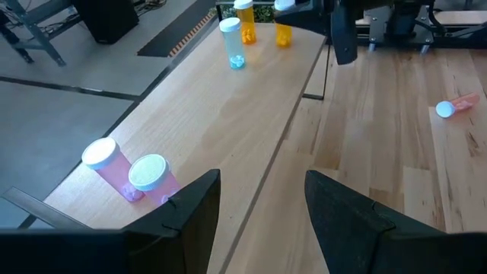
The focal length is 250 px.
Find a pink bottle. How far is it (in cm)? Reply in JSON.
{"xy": [103, 158], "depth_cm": 18.1}
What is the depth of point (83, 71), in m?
2.57
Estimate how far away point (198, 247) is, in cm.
6.8
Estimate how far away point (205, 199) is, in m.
0.07
